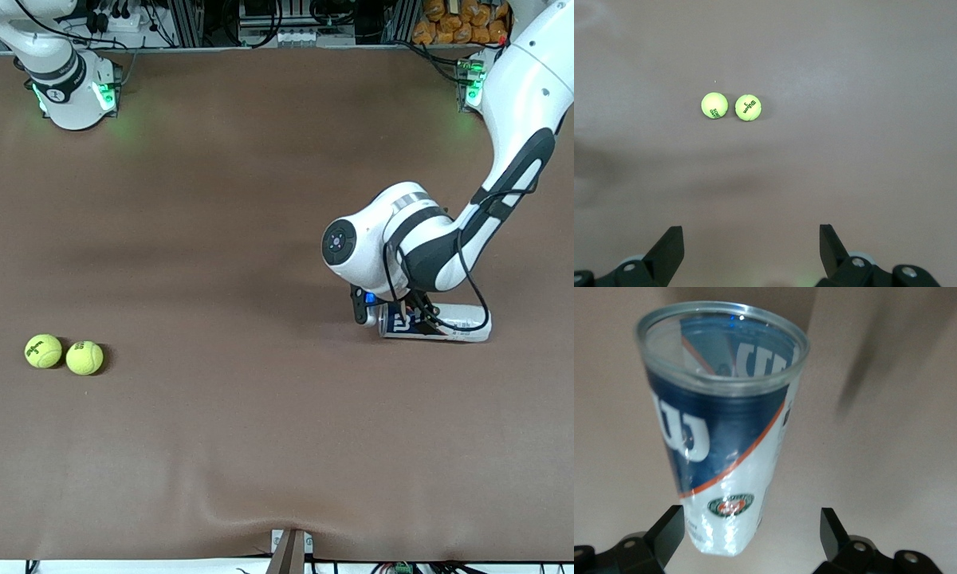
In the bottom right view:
For a straight-on approach to the can at (724, 442), shift the end effector 8 millimeters to the left and 64 millimeters up.
